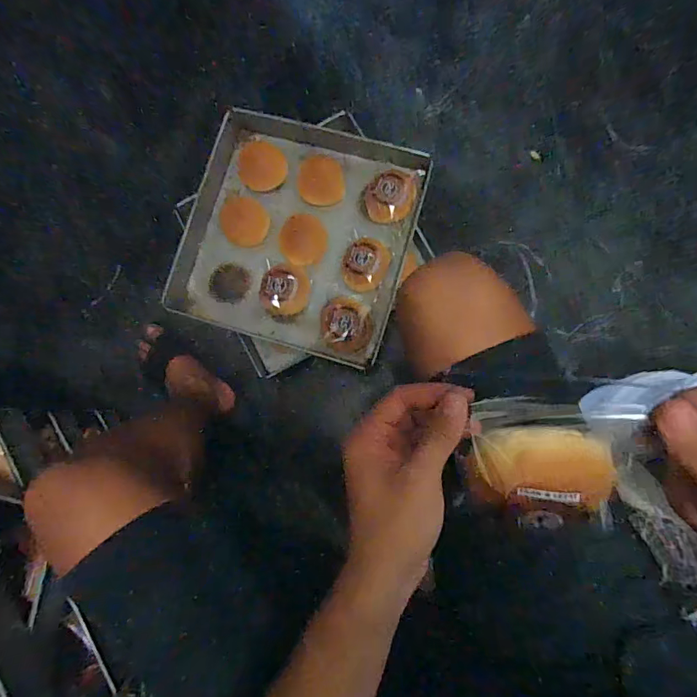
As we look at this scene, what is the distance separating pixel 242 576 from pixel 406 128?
3.398ft

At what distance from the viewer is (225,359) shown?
928 millimetres

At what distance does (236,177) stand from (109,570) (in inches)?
30.49

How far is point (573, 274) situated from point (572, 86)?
1.146 ft

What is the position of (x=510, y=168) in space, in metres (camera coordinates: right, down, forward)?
(0.349, -0.387, 0.953)

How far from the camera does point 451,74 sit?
93.7 cm

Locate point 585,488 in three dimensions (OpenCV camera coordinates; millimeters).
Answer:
(161, 95, 301)

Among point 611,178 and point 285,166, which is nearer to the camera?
point 611,178

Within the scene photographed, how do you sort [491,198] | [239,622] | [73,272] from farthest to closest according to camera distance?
1. [491,198]
2. [239,622]
3. [73,272]

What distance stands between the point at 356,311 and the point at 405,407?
54.6 cm

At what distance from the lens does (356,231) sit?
3.025 feet

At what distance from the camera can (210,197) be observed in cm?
91.0

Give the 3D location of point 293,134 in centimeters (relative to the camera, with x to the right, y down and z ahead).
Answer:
(-11.7, -45.6, 94.4)

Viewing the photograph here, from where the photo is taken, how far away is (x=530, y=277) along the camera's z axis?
95.5 centimetres

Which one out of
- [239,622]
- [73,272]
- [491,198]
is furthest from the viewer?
[491,198]

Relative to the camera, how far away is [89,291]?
0.806m

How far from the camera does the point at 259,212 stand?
92.3cm

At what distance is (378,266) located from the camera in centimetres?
84.9

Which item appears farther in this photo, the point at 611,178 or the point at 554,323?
the point at 554,323

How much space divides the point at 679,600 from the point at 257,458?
745mm

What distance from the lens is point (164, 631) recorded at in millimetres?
822

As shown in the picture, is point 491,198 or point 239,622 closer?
point 239,622

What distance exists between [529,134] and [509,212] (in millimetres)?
154
